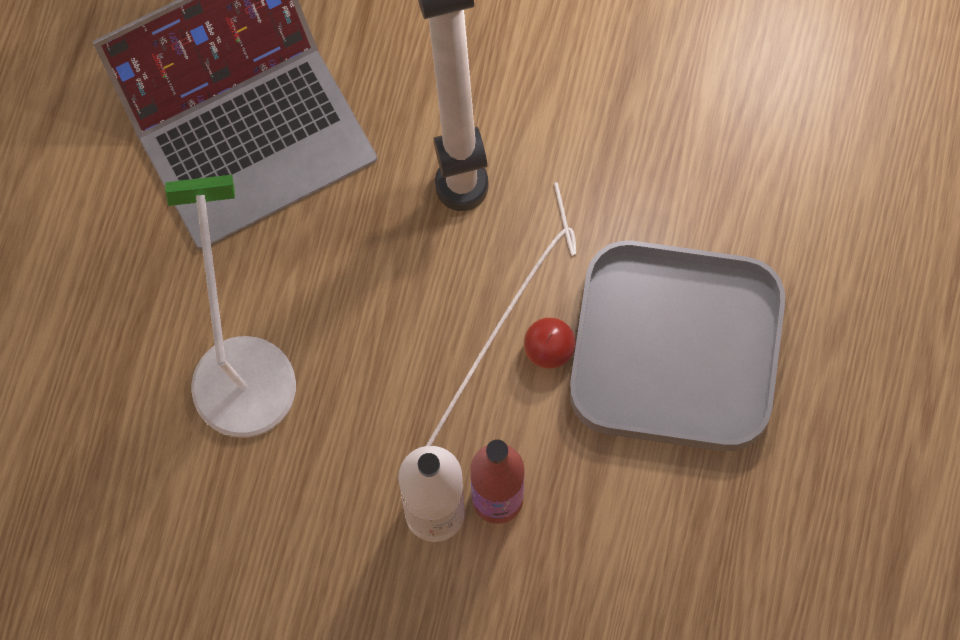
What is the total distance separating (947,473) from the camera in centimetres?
353.0

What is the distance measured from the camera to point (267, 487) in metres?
3.533

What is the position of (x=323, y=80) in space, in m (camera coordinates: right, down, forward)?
(-0.243, -0.371, 3.707)

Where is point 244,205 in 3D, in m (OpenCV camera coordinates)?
(-0.359, -0.175, 3.649)

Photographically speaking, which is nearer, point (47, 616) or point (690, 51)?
point (47, 616)

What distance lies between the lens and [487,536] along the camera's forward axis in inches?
138.15

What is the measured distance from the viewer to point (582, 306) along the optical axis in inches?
140.42

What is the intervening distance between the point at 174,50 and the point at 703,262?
0.863 m

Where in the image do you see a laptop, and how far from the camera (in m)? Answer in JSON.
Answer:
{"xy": [235, 105], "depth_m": 3.696}

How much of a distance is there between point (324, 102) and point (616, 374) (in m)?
0.622

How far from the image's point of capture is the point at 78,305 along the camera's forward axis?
3617 millimetres

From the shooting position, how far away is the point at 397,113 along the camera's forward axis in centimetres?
370.3

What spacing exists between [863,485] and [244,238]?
100.3cm

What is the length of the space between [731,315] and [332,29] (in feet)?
2.528

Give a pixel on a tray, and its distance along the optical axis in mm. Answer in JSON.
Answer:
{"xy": [677, 345], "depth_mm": 3588}

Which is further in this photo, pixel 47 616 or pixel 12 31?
pixel 12 31

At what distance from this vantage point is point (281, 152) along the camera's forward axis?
144.61 inches

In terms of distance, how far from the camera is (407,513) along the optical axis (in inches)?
134.13
